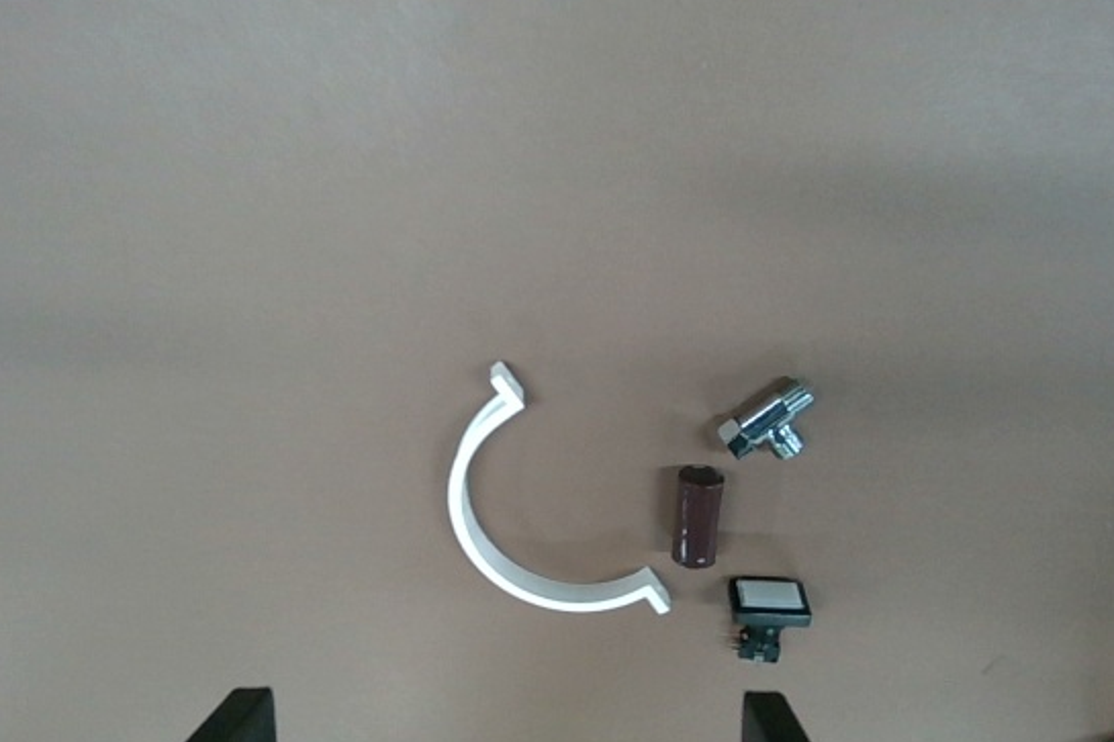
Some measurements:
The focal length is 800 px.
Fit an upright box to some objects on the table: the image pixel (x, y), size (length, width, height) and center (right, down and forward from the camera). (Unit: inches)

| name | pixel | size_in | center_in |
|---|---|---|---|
| silver metal pipe fitting | [765, 422] | [2.0, 1.8, 0.8] | [5.0, 1.1, 19.1] |
| white curved plastic part | [507, 401] | [7.6, 3.8, 0.8] | [-0.7, 3.8, 20.2] |
| dark brown cylinder | [700, 493] | [2.5, 1.1, 1.1] | [3.5, 3.6, 19.8] |

